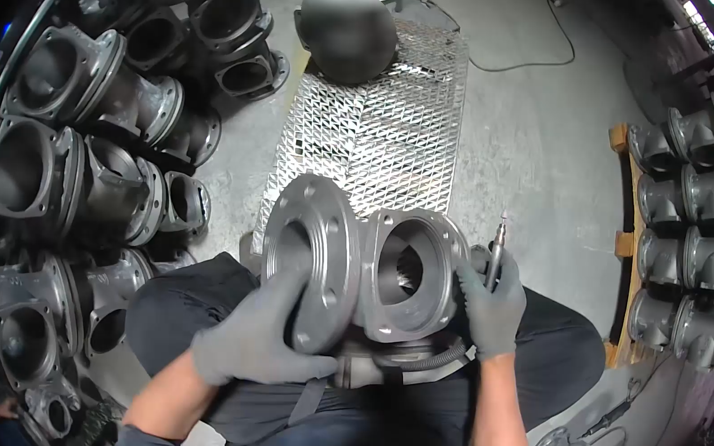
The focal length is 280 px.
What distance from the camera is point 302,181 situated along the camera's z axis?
325 millimetres

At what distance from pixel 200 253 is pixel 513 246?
3.228 ft

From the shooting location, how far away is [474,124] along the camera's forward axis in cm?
79.0

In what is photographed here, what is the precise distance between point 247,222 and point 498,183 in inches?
30.64

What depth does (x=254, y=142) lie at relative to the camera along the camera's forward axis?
79.1 centimetres

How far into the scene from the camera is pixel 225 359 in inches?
9.09

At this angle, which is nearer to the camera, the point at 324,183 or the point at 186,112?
the point at 324,183

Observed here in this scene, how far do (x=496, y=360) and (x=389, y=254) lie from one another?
0.266 meters

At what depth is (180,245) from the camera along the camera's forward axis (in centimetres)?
80.2

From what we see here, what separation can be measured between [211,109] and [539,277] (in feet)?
3.955

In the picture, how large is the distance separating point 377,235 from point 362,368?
63.6cm

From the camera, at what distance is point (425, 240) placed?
37.5 cm

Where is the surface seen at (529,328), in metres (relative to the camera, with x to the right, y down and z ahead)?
(0.293, 0.175, 0.375)

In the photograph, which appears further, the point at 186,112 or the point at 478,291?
the point at 186,112

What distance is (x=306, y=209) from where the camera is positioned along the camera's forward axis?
30.7 centimetres

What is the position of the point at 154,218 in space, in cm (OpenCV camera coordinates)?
(-48.1, -2.0, 52.5)

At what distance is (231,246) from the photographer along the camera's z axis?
77.6 cm

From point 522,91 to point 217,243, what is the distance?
1.204 metres

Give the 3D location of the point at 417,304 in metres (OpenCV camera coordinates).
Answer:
(0.085, 0.115, 0.371)

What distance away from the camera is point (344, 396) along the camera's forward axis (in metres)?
0.381
